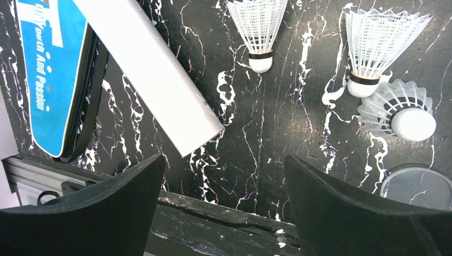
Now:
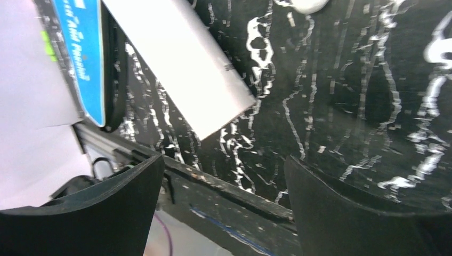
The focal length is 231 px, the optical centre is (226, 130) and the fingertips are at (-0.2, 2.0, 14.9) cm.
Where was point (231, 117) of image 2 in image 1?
[210, 137]
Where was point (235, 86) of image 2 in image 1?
[210, 115]
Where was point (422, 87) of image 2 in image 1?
[323, 118]
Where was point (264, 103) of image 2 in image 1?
[228, 129]
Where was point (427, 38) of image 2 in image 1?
[321, 91]
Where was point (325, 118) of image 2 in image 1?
[271, 138]
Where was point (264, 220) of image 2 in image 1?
[225, 228]
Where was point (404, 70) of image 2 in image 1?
[312, 108]
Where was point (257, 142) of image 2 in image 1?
[221, 159]
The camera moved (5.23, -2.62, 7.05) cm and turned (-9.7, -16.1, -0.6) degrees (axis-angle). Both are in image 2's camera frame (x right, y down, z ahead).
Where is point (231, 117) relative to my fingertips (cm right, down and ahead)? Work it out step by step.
Match in image 1: (210, 137)
Lens distortion: small
Corrected for the turn = (210, 137) rotated by (9.7, 16.1, 0.6) degrees = (276, 97)
Parallax in x = 276 - 231 = 45 px
Pixels from centre = 276 - 226 = 50 px
Depth = (focal length * move right - pixels from centre * move ahead) / parallax = (231 * 5.23 - 50 * 7.05) / 45 = (1208.13 - 352.5) / 45 = 855.63 / 45 = 19.0 cm
Right of the camera = (x - centre x) * depth / focal length = (231 - 226) * 19.0 / 231 = 0.4 cm
Down from the camera = (y - centre y) * depth / focal length = (117 - 130) * 19.0 / 231 = -1.1 cm
Offset = (right, down, depth) - fingertips = (0.4, -1.1, 19.0) - (-0.2, 2.0, 14.9) = (0.6, -3.1, 4.1) cm
Between the fingers? no
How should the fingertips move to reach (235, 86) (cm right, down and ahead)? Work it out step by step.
Match in image 1: (210, 115)
Lens distortion: small
Corrected for the turn = (210, 115) rotated by (9.7, 16.1, 0.6) degrees = (277, 74)
Parallax in x = 277 - 235 = 42 px
Pixels from centre = 277 - 226 = 51 px
Depth = (focal length * move right - pixels from centre * move ahead) / parallax = (231 * 5.23 - 51 * 7.05) / 42 = (1208.13 - 359.55) / 42 = 848.58 / 42 = 20.2 cm
Right of the camera = (x - centre x) * depth / focal length = (235 - 226) * 20.2 / 231 = 0.8 cm
Down from the camera = (y - centre y) * depth / focal length = (86 - 130) * 20.2 / 231 = -3.8 cm
Offset = (right, down, depth) - fingertips = (0.8, -3.8, 20.2) - (-0.2, 2.0, 14.9) = (1.0, -5.8, 5.3) cm
Between the fingers? no
